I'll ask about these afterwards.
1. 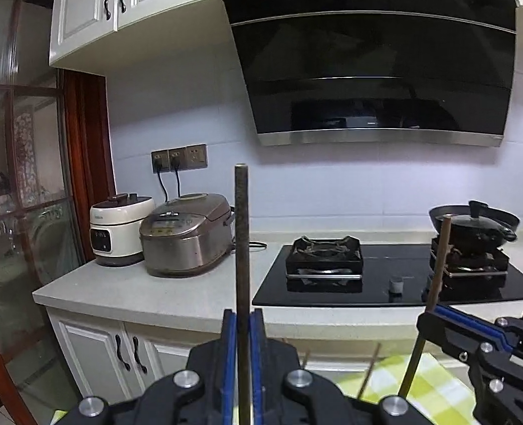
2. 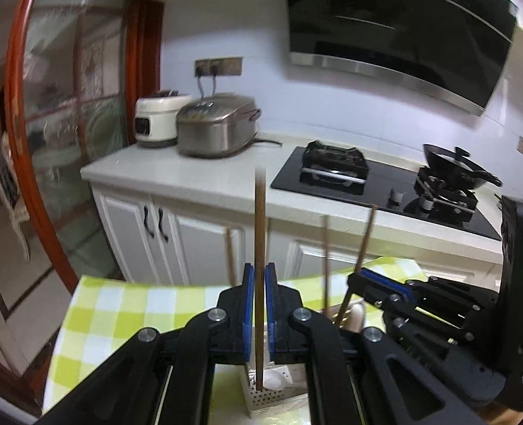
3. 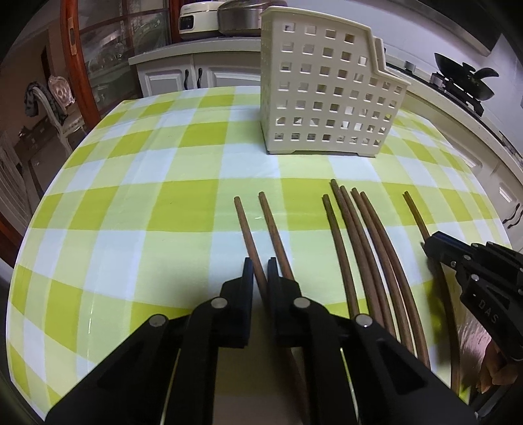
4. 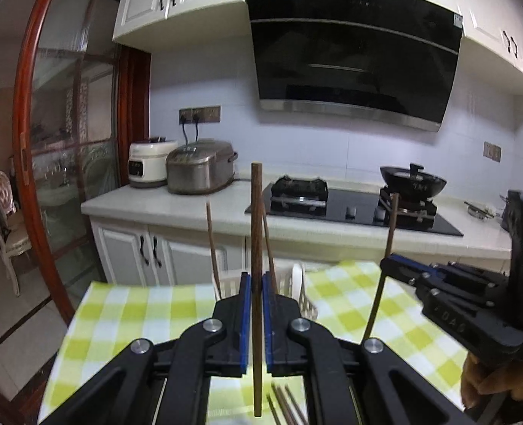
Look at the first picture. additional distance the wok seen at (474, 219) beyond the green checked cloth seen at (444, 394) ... 0.30 metres
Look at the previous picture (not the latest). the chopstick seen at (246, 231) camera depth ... 0.15 metres
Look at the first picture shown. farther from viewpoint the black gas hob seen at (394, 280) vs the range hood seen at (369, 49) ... the range hood
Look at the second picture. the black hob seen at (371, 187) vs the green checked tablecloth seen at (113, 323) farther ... the black hob
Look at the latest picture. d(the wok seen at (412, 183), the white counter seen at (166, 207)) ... 0.90 metres
